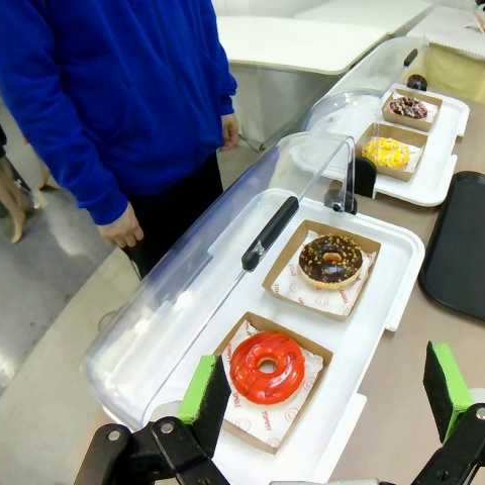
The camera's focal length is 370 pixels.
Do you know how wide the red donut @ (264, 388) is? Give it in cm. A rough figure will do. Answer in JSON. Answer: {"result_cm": 9}
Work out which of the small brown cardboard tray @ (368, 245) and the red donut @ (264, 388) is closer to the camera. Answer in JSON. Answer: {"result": "red donut"}
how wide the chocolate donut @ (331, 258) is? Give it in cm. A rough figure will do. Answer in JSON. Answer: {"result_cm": 9}
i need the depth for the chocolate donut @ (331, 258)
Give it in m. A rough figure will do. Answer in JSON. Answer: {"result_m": 0.54}
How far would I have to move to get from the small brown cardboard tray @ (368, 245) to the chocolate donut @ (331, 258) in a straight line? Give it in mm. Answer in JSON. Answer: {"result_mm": 65}
